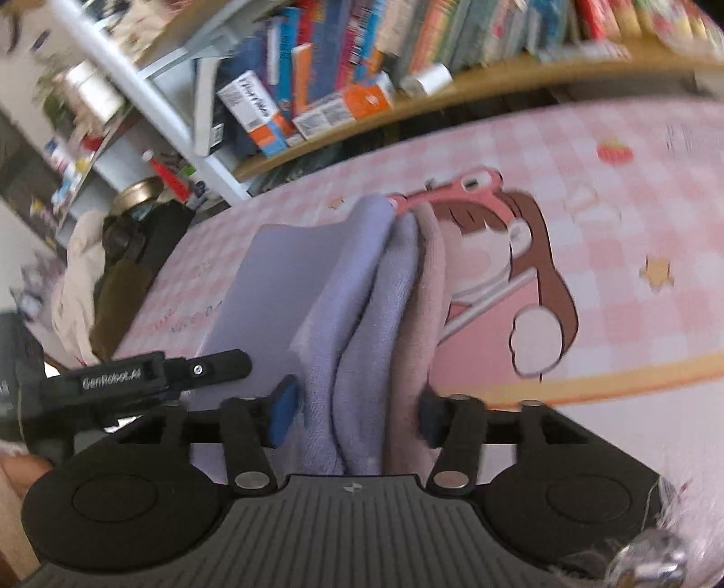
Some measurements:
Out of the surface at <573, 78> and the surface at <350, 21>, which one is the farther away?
The surface at <350, 21>

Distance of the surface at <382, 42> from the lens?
Roughly 355 mm

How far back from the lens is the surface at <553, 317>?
Roughly 171 mm

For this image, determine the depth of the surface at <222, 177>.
Roughly 522 mm

